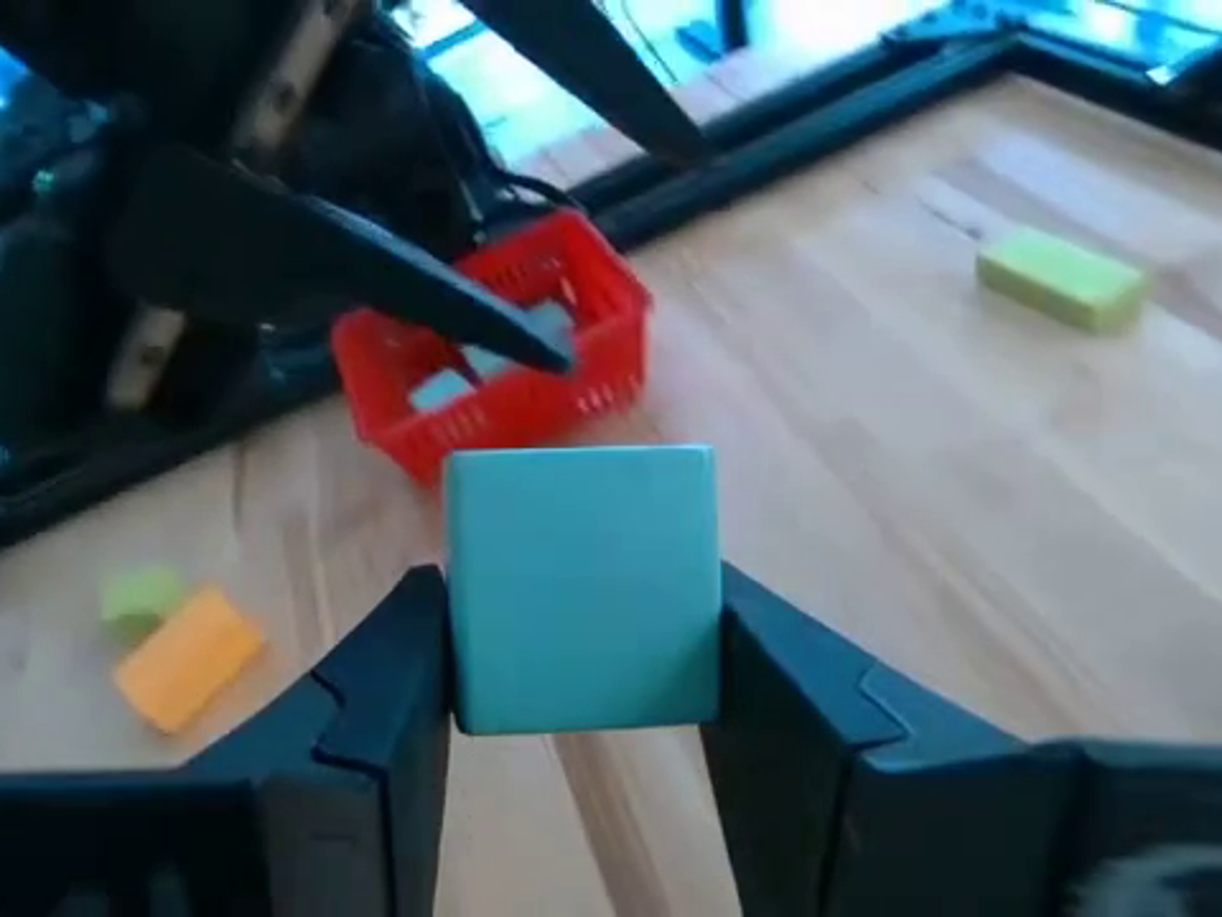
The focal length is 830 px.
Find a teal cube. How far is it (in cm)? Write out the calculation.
Position in the image: (584, 523)
Endpoints: (581, 448), (590, 728)
Size in the image = √((590 - 581)² + (728 - 448)²) = 280 px
Real size ≈ 3.1 cm
Depth = focal length × real size / size in the image = 830 × 3.1 / 280 = 9.2 cm
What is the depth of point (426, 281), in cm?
14.5
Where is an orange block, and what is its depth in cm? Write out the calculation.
Position in the image: (204, 645)
Endpoints: (137, 710), (236, 611)
Size in the image = √((236 - 137)² + (710 - 611)²) = 140 px
Real size ≈ 6.0 cm
Depth = focal length × real size / size in the image = 830 × 6.0 / 140 = 35.6 cm
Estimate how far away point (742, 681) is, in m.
0.08
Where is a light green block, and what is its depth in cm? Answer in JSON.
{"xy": [1052, 276], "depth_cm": 37.5}
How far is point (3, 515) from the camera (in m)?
0.53
